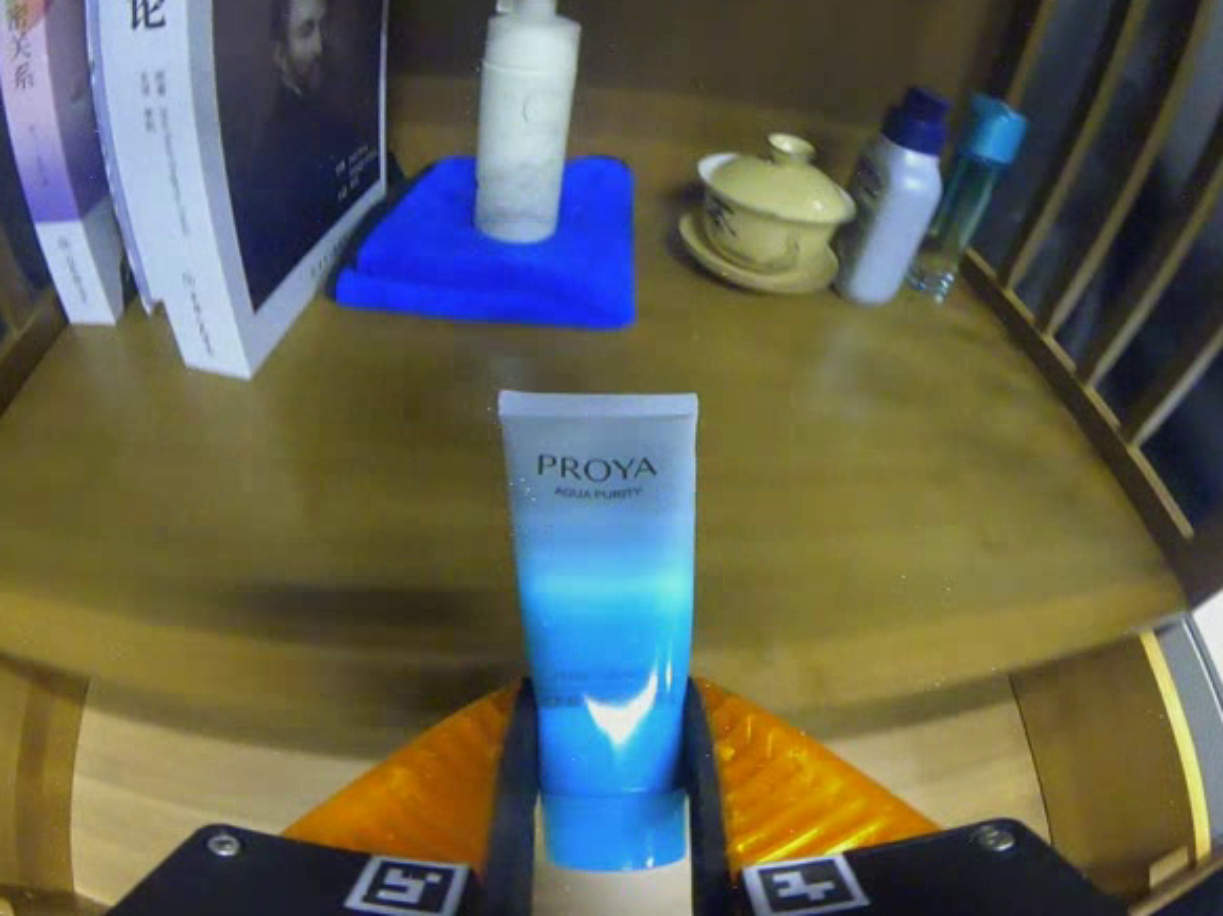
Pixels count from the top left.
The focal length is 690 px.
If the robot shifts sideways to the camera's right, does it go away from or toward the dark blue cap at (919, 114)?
toward
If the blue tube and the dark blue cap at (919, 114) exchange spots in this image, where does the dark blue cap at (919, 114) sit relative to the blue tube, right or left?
left
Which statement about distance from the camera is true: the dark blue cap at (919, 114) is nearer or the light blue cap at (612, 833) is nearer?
the light blue cap is nearer
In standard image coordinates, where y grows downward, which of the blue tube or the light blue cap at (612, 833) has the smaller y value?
the blue tube
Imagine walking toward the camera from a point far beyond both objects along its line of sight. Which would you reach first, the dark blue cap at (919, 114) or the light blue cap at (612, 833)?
the dark blue cap
